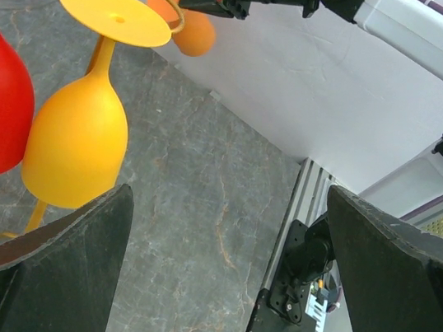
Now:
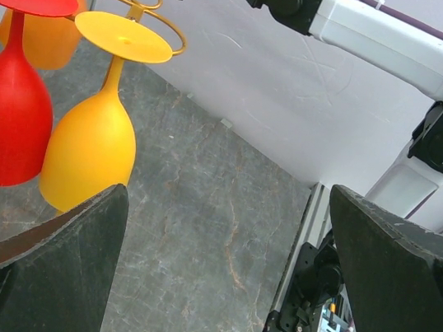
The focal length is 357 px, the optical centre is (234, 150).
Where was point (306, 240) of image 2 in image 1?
[296, 217]
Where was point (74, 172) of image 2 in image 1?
[61, 164]
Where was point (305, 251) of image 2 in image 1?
[294, 228]
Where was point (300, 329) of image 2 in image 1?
[289, 307]
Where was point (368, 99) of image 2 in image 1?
[363, 75]
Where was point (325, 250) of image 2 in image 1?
[315, 228]
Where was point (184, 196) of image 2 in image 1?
[173, 174]
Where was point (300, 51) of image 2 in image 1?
[296, 22]
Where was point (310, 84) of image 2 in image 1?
[304, 57]
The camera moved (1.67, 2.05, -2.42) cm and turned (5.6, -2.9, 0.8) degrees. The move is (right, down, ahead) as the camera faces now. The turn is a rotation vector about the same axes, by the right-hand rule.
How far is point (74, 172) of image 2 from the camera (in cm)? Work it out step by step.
Same point in image 1: (61, 164)
Lens distortion: small
Without the rotation = (61, 164) rotated by (-5.6, 2.9, -0.8) degrees = (82, 201)
Disparity in y = 201 − 172 = 29 px
Pixels from centre = 201 − 150 = 51 px
Depth = (focal length × move down − pixels from centre × move ahead) ÷ disparity = (357 × 2.05 − 51 × (-2.42)) ÷ 29 = (731.85 − (-123.42)) ÷ 29 = 855.27 ÷ 29 = 29.5 cm
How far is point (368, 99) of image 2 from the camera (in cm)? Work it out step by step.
Same point in image 1: (363, 75)
Lens distortion: small
Without the rotation = (363, 75) rotated by (-5.6, 2.9, -0.8) degrees = (381, 108)
Disparity in x = 381 − 368 = 13 px
Pixels from centre = 381 − 234 = 147 px
Depth = (focal length × move right − pixels from centre × move ahead) ÷ disparity = (357 × 1.67 − 147 × (-2.42)) ÷ 13 = (596.19 − (-355.74)) ÷ 13 = 951.93 ÷ 13 = 73.2 cm
